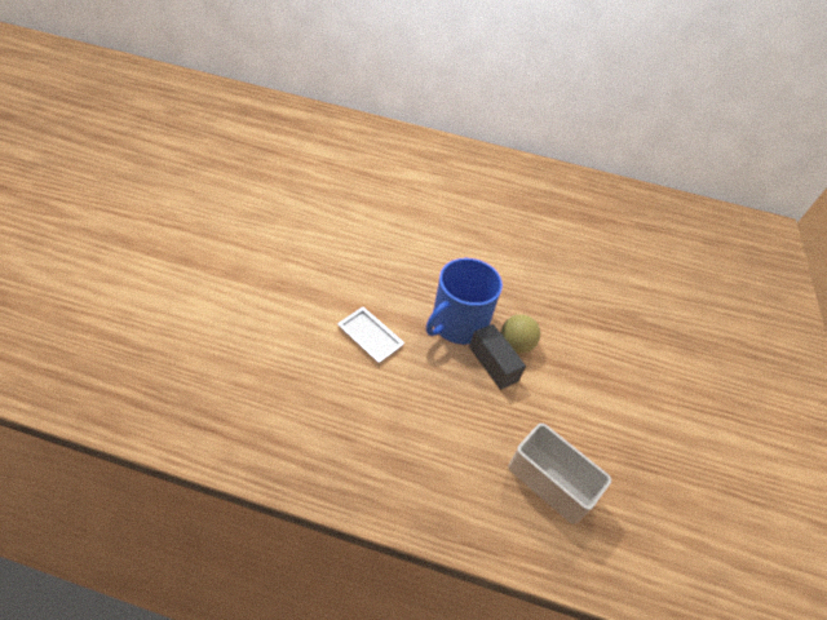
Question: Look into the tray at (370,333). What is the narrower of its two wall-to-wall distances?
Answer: 4cm

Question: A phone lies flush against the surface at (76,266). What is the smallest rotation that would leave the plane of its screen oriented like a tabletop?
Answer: 0°

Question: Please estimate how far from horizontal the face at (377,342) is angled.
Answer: 1°

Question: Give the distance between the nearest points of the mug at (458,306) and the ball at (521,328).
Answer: 2cm

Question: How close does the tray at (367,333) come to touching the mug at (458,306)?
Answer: 4cm

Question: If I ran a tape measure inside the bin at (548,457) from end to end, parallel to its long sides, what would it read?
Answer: 10cm

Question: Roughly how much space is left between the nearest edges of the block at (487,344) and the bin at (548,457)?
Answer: 8cm

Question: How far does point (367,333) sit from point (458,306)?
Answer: 14cm

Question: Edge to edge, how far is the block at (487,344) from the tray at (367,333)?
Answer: 10cm

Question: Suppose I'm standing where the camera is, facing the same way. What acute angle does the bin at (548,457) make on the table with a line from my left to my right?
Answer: 43°

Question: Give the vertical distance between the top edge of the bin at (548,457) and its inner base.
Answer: 5cm

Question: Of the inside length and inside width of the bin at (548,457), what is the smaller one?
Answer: 5cm

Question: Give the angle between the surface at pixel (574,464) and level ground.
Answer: 90°

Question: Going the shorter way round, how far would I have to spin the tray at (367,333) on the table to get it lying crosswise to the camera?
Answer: 45°

